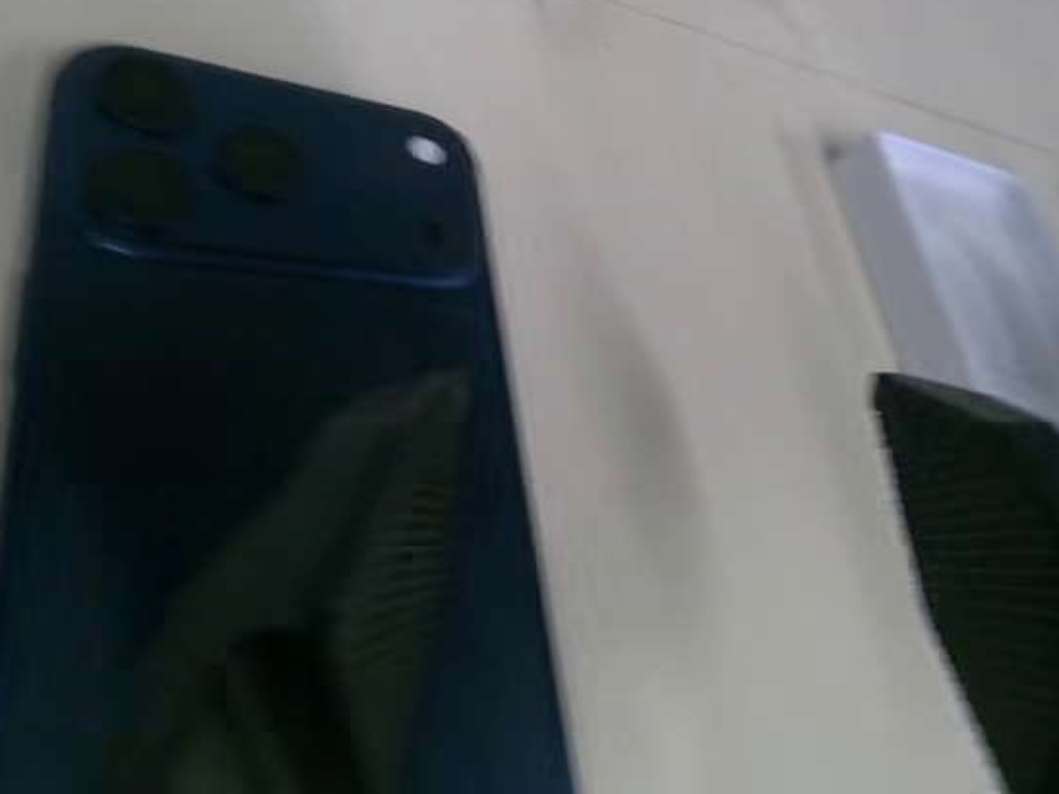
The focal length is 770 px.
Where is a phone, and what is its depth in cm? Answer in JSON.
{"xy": [260, 266], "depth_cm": 13.0}
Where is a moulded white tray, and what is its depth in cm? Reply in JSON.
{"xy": [982, 295], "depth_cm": 25.5}
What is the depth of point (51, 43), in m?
0.140
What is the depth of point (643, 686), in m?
0.142
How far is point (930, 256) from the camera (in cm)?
24.0
